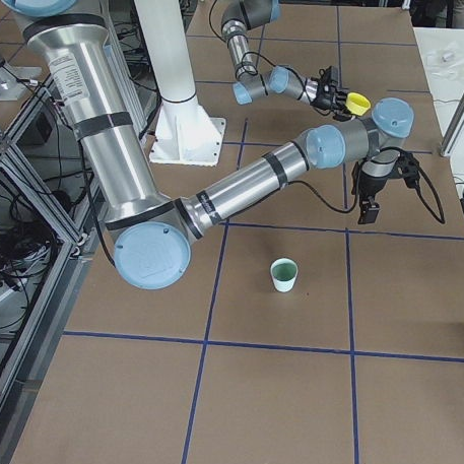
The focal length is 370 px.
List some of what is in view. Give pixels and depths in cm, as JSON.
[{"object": "white pedestal column", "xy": [184, 132], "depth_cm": 136.9}]
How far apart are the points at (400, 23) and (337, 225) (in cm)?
146.6
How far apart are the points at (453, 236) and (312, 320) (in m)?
0.560
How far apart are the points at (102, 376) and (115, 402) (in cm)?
8.1
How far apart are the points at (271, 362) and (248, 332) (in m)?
0.106
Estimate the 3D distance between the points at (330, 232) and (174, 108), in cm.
68.9
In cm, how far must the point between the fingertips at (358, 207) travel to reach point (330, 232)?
28.2
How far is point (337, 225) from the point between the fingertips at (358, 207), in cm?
29.7
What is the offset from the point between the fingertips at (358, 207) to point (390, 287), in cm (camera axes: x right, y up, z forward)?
12.9, -22.6, 15.9
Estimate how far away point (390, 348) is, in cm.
101.1
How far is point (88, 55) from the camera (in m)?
0.550
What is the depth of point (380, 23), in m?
2.051
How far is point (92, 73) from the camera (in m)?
0.553
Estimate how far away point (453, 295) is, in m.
1.101
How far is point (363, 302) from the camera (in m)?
1.091
